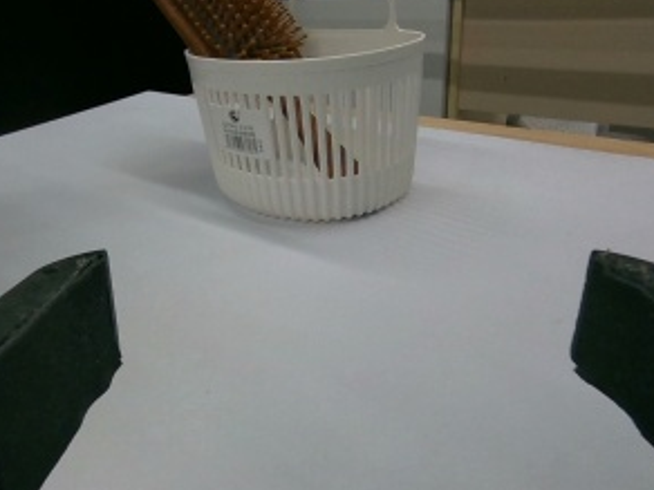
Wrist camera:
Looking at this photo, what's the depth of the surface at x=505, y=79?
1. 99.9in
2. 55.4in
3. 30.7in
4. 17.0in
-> 2. 55.4in
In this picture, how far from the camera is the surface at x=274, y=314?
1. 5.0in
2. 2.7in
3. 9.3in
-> 3. 9.3in
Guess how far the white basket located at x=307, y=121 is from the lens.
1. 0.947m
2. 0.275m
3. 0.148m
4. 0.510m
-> 2. 0.275m
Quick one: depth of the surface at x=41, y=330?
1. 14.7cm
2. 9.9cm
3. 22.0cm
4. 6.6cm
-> 4. 6.6cm
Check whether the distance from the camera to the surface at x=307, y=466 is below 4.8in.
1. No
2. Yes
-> 1. No
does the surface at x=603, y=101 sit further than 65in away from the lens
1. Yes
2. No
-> 2. No
